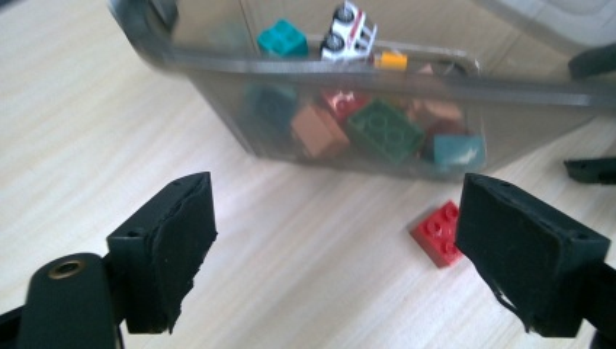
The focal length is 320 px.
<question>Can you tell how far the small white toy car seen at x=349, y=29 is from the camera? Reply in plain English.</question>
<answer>About 23.8 cm.</answer>
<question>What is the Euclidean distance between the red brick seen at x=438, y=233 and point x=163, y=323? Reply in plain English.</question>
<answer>Best guess: 17.4 cm.</answer>
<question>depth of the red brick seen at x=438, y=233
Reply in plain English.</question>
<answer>The red brick seen at x=438, y=233 sits about 20.0 cm away.</answer>
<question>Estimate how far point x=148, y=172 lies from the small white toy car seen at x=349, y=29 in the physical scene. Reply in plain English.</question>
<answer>The distance is about 19.2 cm.</answer>
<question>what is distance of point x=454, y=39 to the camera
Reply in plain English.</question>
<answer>Roughly 28.8 cm.</answer>
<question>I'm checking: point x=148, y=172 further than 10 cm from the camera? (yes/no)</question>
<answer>Yes.</answer>
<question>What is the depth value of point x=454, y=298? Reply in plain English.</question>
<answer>Looks like 20.6 cm.</answer>
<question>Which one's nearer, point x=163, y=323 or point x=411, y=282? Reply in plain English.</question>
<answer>Point x=163, y=323 is closer.</answer>
